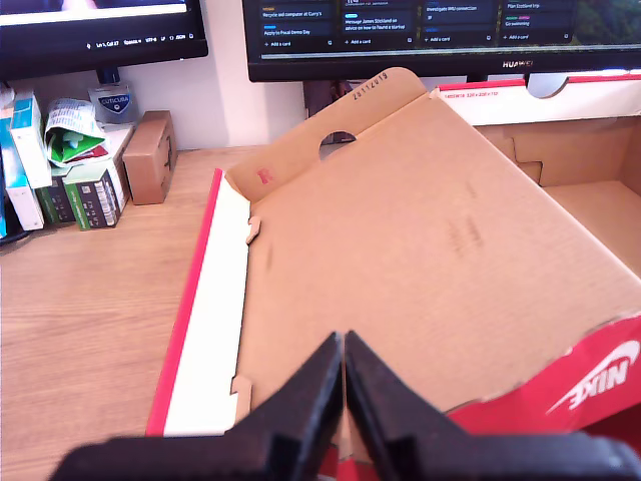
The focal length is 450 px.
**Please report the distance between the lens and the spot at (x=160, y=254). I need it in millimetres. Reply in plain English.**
The spot at (x=160, y=254) appears at a camera distance of 404 mm.

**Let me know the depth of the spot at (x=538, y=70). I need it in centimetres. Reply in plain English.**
Looking through the camera, the spot at (x=538, y=70) is about 48.3 cm away.

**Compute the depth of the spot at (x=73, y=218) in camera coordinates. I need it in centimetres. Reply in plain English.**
The camera is separated from the spot at (x=73, y=218) by 43.7 cm.

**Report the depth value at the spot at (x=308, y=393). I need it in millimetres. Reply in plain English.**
The estimated depth of the spot at (x=308, y=393) from the camera is 95 mm.

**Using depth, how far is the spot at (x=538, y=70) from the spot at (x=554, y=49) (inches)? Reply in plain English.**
The real-world distance between the spot at (x=538, y=70) and the spot at (x=554, y=49) is approximately 0.9 in.

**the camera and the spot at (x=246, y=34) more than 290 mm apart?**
Yep

